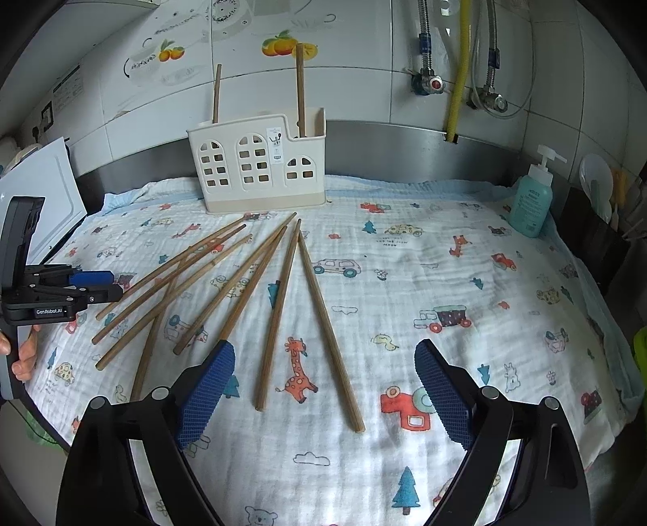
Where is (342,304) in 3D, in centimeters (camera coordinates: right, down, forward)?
(1.8, 2.6, 22.0)

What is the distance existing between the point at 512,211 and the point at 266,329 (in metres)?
0.431

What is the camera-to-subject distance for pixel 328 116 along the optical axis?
1.284 feet

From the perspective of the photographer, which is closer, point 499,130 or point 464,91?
point 464,91

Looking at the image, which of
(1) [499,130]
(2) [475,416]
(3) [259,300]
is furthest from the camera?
(1) [499,130]

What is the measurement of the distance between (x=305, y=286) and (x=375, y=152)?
0.313m

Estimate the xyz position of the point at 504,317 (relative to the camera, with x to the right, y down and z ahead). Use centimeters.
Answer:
(18.0, 4.2, 19.6)

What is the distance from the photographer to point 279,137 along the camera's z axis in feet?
0.921

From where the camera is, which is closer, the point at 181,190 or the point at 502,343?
the point at 502,343

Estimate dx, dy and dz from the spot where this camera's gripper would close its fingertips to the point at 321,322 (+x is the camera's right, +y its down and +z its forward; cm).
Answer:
(-0.2, 0.3, 7.7)

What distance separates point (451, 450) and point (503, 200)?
0.475m

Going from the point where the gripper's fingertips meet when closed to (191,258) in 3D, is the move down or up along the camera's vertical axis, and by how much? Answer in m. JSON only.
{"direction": "up", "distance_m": 0.057}

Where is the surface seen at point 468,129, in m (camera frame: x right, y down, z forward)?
(0.294, -0.293, 0.374)

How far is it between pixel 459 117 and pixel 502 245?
274 millimetres

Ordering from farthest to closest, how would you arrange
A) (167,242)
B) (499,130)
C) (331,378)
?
(499,130), (167,242), (331,378)

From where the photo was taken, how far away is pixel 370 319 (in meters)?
0.207

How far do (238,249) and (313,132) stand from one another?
20.6cm

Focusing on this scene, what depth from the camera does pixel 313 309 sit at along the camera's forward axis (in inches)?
8.53

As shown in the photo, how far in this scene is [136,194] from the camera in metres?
0.428

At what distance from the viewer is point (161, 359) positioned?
0.172 meters

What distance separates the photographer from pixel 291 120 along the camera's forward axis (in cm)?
31.6

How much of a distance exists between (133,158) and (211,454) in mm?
598

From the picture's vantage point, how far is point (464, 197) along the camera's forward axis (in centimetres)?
39.9

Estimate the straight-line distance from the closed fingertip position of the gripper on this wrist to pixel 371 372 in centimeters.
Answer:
6.4

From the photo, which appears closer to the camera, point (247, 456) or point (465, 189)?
point (247, 456)

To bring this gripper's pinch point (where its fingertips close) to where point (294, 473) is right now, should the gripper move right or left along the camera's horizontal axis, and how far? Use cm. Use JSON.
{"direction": "left", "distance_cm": 1.8}

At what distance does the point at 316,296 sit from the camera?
22.4cm
